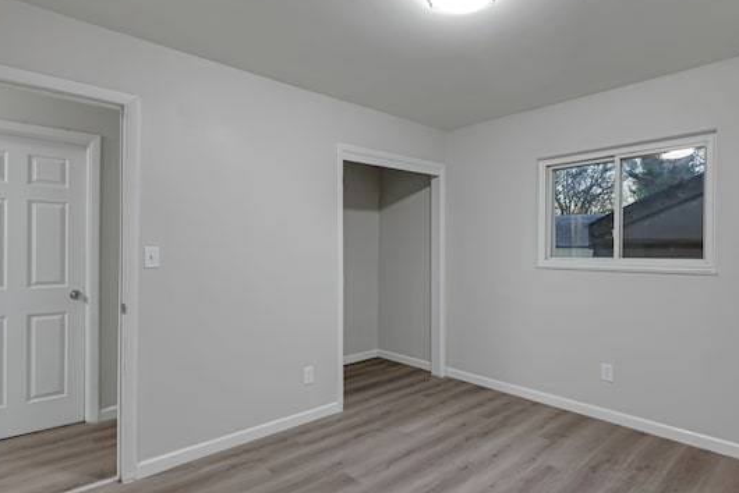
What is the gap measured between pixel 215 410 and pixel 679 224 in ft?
10.9

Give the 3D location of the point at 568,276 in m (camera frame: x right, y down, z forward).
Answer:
(1.59, 0.24, 3.38)

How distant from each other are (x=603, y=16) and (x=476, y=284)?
95.9 inches

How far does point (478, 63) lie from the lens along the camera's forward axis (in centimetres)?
275

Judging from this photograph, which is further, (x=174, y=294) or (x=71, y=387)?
(x=71, y=387)

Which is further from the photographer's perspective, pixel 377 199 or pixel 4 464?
pixel 377 199

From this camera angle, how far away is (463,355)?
4.15 meters

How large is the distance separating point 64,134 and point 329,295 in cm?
220

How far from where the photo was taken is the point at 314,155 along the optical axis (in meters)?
3.30

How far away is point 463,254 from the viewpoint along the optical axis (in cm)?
416

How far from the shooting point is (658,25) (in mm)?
2229

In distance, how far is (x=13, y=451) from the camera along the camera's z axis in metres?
2.80

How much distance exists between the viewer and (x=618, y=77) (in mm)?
2892

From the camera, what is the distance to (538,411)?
3.33 metres

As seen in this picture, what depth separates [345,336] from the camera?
493 cm

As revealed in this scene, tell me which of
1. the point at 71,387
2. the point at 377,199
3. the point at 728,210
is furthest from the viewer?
the point at 377,199

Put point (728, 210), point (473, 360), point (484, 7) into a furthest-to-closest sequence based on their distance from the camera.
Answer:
point (473, 360), point (728, 210), point (484, 7)

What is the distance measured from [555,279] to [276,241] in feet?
7.28

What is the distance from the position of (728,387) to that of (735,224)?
101 cm

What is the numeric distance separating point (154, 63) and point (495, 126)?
272 centimetres

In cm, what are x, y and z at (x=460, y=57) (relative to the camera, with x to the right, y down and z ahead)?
(57, -117, 268)

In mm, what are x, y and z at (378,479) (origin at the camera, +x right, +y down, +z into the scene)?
(54, 1298, 2381)

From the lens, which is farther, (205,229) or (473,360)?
(473,360)
